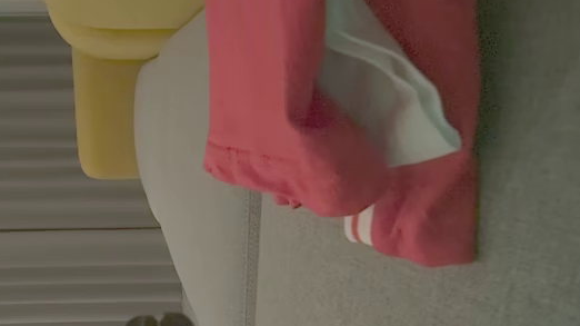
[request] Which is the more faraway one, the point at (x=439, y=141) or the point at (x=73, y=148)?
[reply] The point at (x=73, y=148), it's more distant.
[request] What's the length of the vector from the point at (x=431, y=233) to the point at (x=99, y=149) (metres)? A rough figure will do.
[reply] Just about 2.92 metres.
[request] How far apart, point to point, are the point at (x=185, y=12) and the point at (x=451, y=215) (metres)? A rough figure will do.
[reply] 1.10 metres or so.
